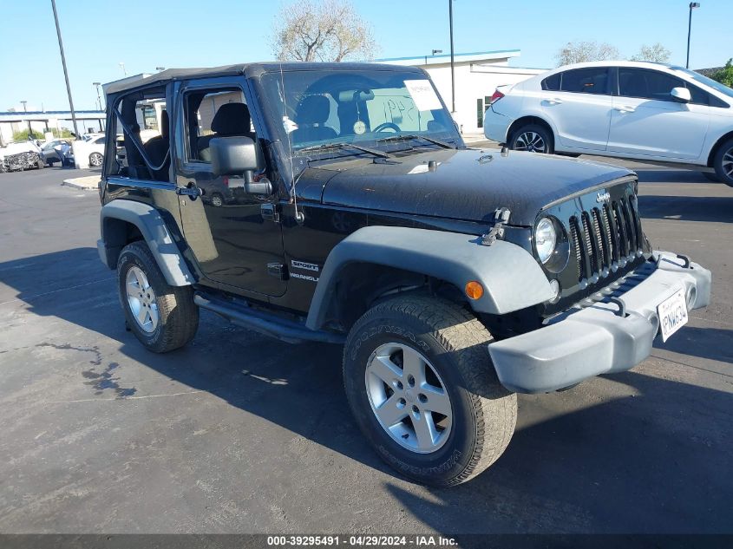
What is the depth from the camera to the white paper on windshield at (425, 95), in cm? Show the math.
Opposite edges: (404, 80), (441, 108)
Real size across the view ≈ 33.2 cm
Size in the image = √((441 − 404)² + (108 − 80)²) = 46 px
Focal length ≈ 600 px
Distance = focal length × real size / size in the image = 600 × 33.2 / 46 = 433.0 cm
